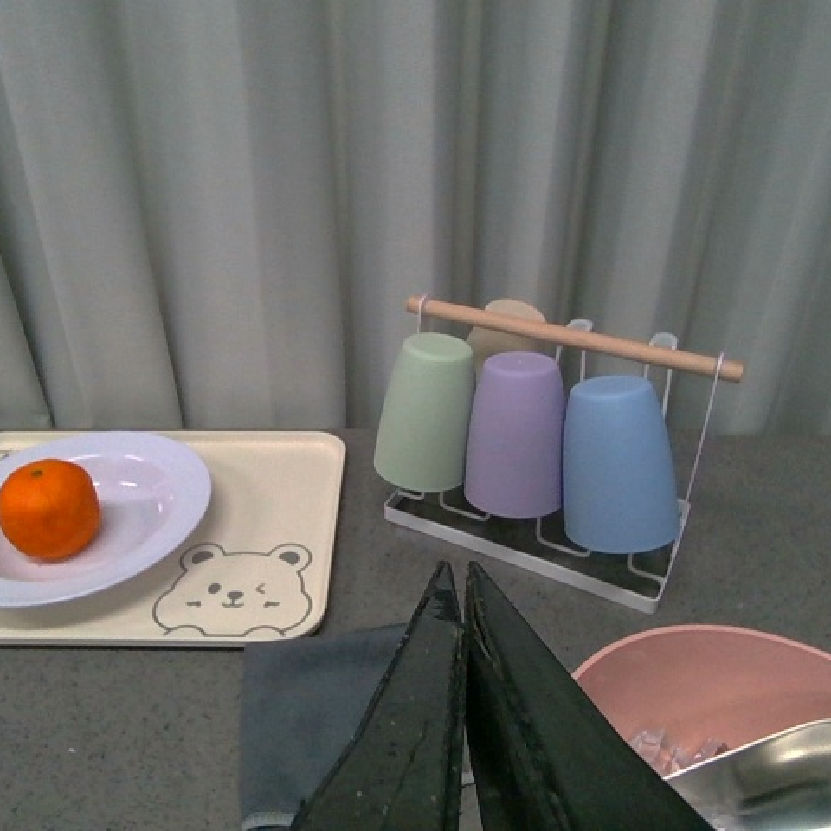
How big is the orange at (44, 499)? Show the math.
Real size ≈ 8.0 cm
Edge pixels: (32, 462), (64, 557)
Apparent size = √((64 - 32)² + (557 - 462)²) = 100 px
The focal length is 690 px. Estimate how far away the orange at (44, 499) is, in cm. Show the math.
Distance = focal length × real size / apparent size = 690 × 8.0 / 100 = 55.2 cm
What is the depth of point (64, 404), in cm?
74.6
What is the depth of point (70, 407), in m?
0.75
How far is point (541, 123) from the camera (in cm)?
59.7
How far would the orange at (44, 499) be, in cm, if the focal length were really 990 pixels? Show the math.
Distance = focal length × real size / apparent size = 990 × 8.0 / 100 = 79.2 cm
